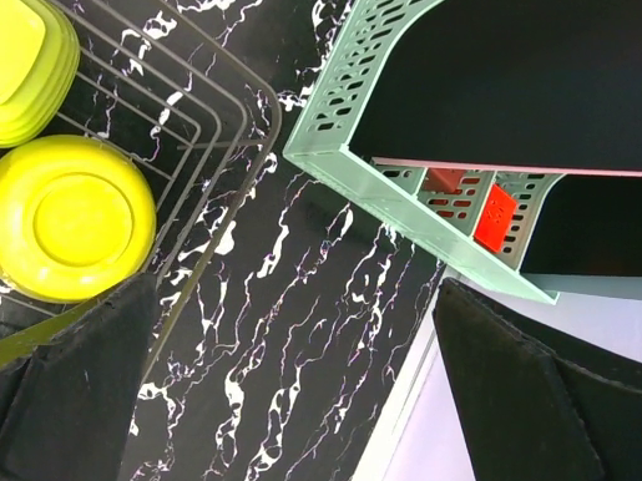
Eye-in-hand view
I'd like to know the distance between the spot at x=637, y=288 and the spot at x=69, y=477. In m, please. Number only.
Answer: 0.449
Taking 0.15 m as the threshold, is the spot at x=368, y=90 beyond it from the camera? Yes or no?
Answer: Yes.
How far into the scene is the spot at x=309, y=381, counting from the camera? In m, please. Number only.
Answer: 0.474
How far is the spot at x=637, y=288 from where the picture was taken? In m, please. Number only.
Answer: 0.417
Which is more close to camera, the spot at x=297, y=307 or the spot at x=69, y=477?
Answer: spot at x=69, y=477
